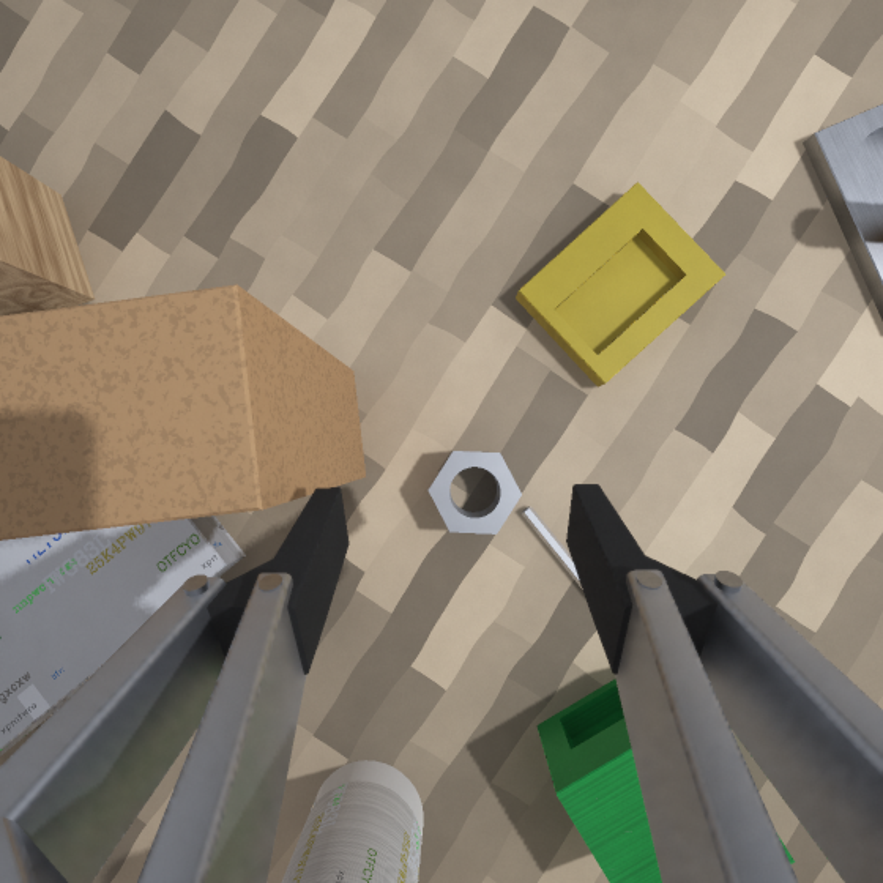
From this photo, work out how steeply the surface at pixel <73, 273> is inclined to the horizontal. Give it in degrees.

90°.

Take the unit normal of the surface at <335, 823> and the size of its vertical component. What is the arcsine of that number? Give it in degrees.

0°.

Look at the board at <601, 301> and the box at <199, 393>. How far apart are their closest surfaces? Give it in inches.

3.6 inches.

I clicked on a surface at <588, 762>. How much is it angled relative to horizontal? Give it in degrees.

89°.

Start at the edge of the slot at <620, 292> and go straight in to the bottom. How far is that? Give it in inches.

0.3 inches.

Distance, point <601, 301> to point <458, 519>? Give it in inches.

5.1 inches.

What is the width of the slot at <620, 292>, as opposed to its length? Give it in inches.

1.2 inches.

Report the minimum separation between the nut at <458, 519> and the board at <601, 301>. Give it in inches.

2.4 inches.

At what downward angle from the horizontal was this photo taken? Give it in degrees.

88°.

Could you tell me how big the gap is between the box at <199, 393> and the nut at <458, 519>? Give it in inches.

1.3 inches.

